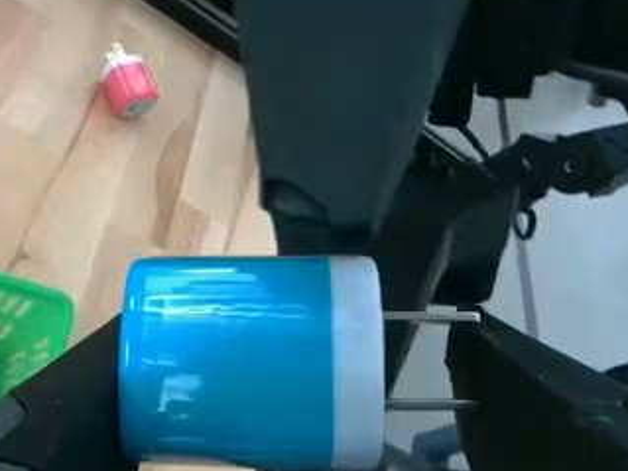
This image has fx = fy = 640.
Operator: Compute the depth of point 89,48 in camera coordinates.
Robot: 45.5 cm
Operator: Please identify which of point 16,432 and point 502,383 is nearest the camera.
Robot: point 16,432
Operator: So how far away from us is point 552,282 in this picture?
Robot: 258.9 cm
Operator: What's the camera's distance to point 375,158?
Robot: 7.1 cm
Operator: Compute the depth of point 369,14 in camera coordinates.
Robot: 7.6 cm
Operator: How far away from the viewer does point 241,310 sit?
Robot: 8.1 cm
